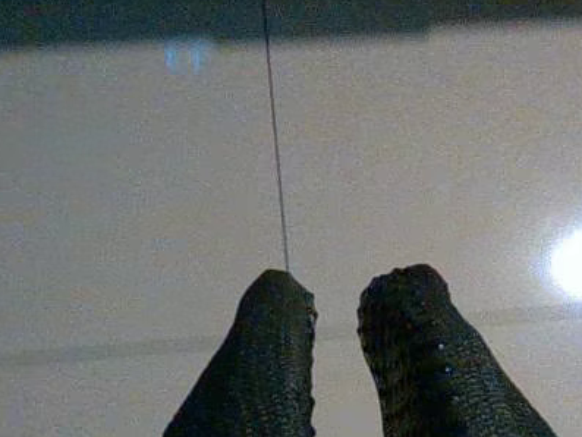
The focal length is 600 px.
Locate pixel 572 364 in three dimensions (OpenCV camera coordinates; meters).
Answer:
(0.302, 0.156, 0.612)

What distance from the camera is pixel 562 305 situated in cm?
63.5

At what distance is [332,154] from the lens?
69.4 centimetres

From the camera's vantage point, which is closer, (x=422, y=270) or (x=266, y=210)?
(x=422, y=270)

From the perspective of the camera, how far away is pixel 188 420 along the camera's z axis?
65 millimetres

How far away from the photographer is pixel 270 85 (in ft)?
2.371

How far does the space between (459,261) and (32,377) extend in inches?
18.51

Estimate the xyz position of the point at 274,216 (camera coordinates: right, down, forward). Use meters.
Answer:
(-0.018, -0.002, 0.666)

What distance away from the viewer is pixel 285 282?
0.090 meters

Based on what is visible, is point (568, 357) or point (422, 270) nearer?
point (422, 270)

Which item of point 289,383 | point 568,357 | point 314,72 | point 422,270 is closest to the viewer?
point 289,383

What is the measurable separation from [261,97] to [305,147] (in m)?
0.084

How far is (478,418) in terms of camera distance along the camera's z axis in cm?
6.2

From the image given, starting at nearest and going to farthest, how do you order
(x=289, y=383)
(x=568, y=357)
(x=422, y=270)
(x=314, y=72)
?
1. (x=289, y=383)
2. (x=422, y=270)
3. (x=568, y=357)
4. (x=314, y=72)

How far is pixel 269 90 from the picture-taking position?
720 mm

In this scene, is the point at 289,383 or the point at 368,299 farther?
the point at 368,299

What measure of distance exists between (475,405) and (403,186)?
0.632m

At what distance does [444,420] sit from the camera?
63mm

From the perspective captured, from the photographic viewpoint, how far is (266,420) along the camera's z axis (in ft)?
0.203

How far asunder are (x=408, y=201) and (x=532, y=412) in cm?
62.1

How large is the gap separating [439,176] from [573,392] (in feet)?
0.911

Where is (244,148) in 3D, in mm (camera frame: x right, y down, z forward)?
(-54, -81, 695)
